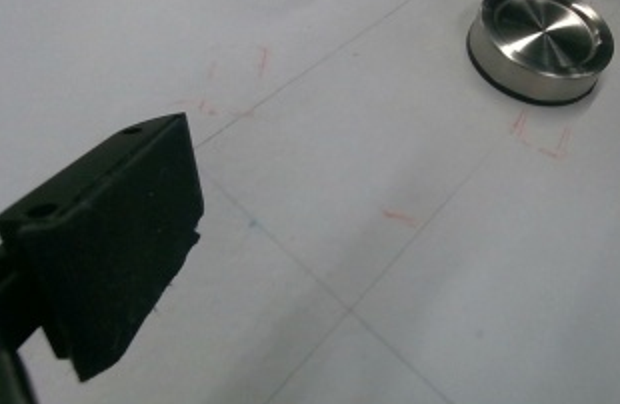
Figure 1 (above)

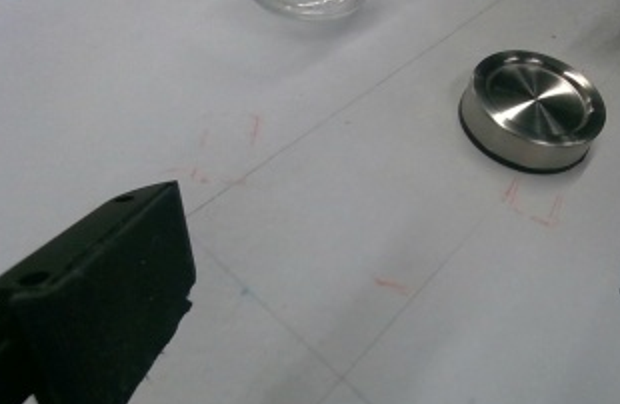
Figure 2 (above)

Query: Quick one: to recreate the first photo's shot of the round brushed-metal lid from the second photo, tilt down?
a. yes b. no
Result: a
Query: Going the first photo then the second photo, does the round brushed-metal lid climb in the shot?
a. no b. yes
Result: a
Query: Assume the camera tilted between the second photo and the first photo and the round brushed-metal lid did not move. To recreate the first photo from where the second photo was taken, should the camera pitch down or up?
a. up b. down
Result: b
